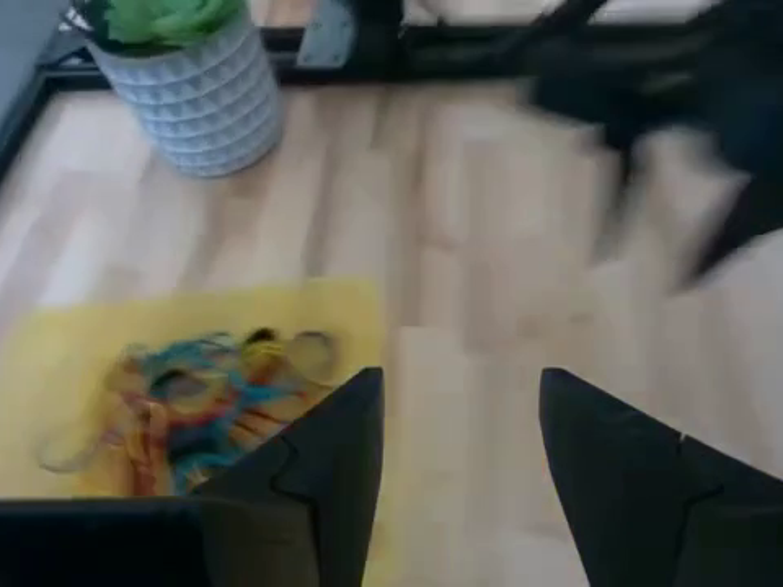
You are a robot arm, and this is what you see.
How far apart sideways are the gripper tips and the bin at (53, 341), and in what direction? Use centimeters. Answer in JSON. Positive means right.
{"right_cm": -30}
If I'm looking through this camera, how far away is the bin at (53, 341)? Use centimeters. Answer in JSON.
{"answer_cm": 42}
